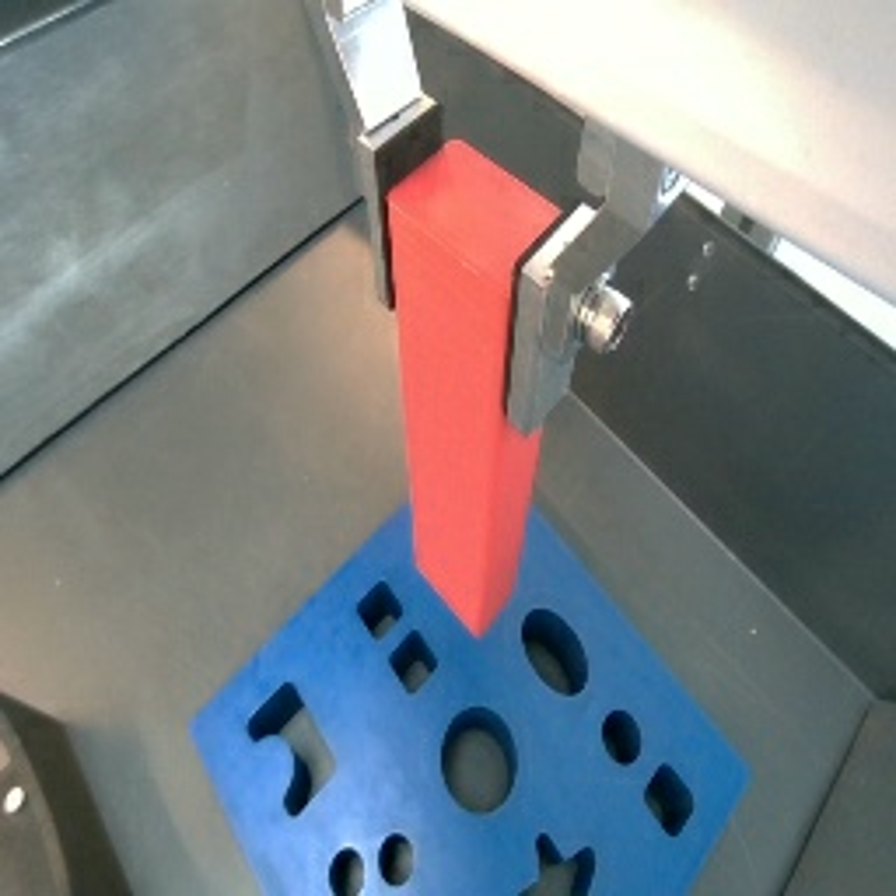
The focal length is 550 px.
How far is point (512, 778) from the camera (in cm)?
32.1
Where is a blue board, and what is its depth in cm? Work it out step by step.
Position in the image: (386, 743)
Edge pixels: (211, 703), (691, 703)
Size in the image = 691 - 211 = 480 px
Actual size ≈ 28.3 cm
Depth = focal length · actual size / size in the image = 550 · 28.3 / 480 = 32.4 cm
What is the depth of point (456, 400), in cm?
15.1
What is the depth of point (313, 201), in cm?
55.5
